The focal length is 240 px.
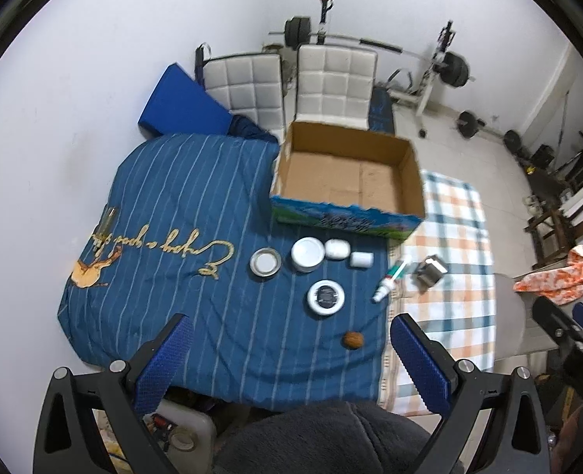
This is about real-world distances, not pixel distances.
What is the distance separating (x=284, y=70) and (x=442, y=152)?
1.518 meters

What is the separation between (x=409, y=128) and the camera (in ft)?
5.718

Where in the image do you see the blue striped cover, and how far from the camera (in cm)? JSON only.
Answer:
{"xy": [181, 221], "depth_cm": 54.7}

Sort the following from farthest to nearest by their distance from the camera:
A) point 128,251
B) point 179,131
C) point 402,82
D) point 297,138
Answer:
1. point 402,82
2. point 179,131
3. point 297,138
4. point 128,251

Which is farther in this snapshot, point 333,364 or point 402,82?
point 402,82

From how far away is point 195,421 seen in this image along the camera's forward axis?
0.552m

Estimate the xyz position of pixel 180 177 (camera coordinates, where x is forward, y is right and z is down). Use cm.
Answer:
(59.0, -30.2, -16.3)

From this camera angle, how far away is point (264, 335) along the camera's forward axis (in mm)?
443

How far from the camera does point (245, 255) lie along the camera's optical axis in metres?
0.516

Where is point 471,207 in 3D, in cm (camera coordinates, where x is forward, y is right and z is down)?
(57.3, 54.6, -9.4)

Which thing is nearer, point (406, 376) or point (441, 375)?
point (441, 375)

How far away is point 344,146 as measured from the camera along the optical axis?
0.601 m

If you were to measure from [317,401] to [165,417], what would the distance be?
57.5cm

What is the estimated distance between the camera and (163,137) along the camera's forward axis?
0.643m

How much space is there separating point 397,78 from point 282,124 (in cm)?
147.9

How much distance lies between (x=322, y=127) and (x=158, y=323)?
1.988 feet

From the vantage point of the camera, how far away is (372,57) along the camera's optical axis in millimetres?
839

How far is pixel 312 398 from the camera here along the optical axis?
380 mm
